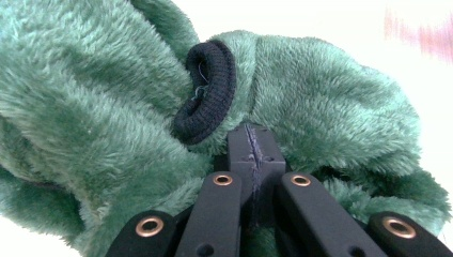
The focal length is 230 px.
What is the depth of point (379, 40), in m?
0.172
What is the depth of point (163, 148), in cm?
8.5
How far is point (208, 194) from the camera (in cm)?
6.5
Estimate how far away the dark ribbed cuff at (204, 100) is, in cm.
9.2
